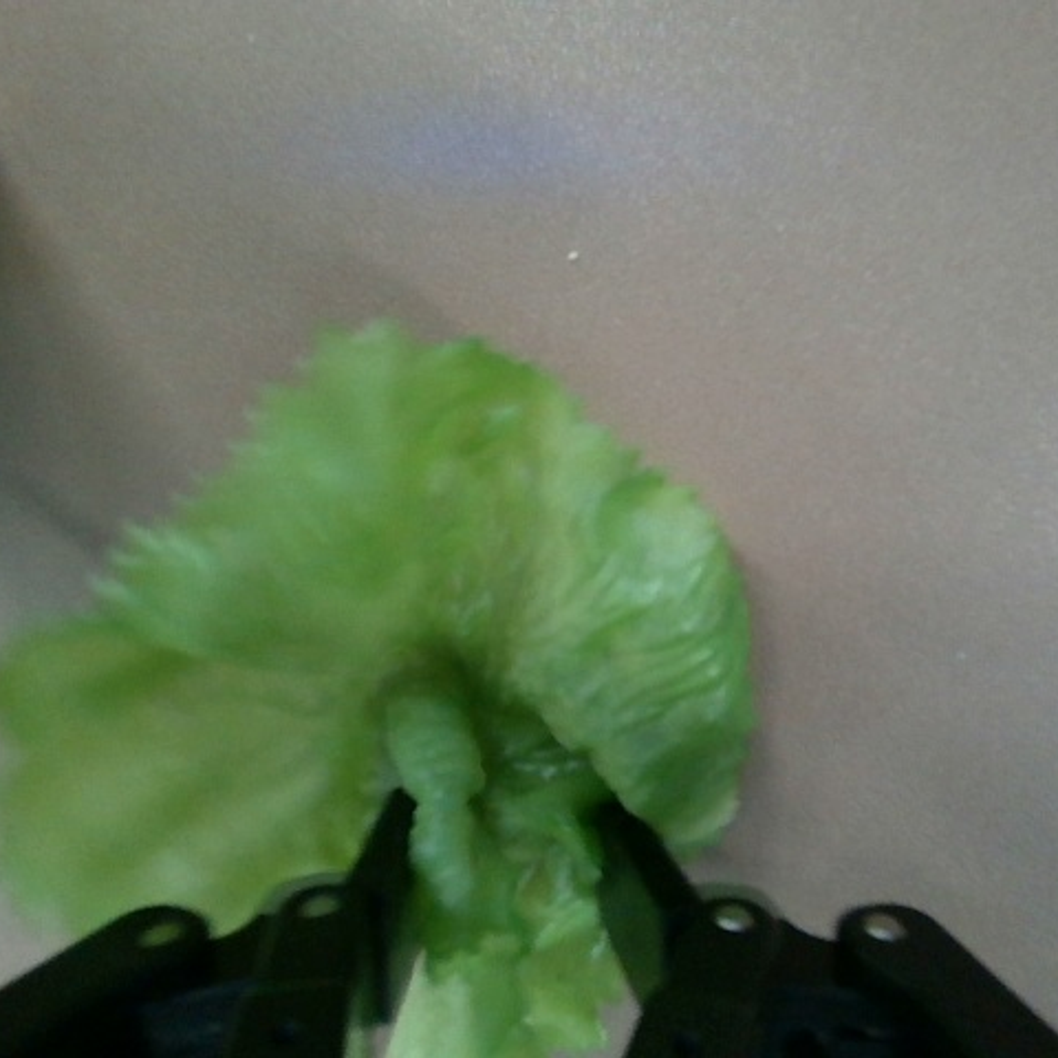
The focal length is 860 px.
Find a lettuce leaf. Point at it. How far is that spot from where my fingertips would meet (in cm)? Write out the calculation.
Where the fingertips would meet: pixel (525, 843), depth ≈ 16.4 cm
Lettuce leaf: pixel (430, 589), depth ≈ 13.2 cm
Forward = object depth − fingertip depth = 13.2 − 16.4 = -3.2 cm
Right of the fingertips ≈ -1.2 cm
Down from the fingertips ≈ -5.1 cm
Total distance = √(forward² + right² + down²) = √((-3.2)² + (-1.2)² + (-5.1)²) = 6.1 cm
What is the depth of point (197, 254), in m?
0.14
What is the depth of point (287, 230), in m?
0.14
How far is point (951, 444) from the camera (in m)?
0.13
